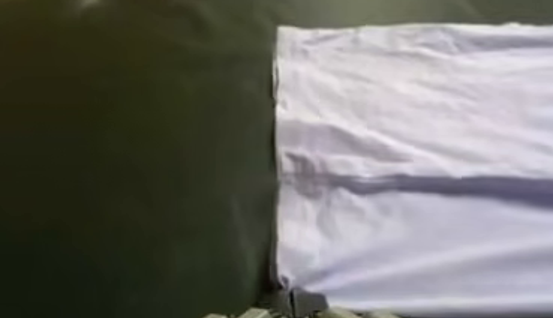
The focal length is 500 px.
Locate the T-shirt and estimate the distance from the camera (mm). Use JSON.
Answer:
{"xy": [510, 161], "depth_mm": 304}

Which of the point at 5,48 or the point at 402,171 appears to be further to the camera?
the point at 5,48

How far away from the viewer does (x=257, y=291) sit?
25.6 centimetres

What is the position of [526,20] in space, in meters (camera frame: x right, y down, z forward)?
(0.241, -0.133, 0.485)

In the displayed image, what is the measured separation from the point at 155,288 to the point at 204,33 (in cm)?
30.0

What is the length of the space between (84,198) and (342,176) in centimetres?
16.2

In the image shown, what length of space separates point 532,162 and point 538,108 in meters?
0.066

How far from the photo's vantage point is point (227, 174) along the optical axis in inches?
12.76

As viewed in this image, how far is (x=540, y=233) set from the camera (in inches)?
10.81

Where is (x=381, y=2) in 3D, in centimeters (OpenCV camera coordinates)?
(11.0, -16.3, 52.9)

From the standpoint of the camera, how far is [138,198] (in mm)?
308

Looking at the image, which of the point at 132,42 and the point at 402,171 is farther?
the point at 132,42

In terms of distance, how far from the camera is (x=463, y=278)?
0.259m

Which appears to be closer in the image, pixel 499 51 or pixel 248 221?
pixel 248 221

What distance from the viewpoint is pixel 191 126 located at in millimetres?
367

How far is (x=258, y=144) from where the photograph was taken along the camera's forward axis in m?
0.348

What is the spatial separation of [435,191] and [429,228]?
27 millimetres

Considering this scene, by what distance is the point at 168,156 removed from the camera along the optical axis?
1.116ft
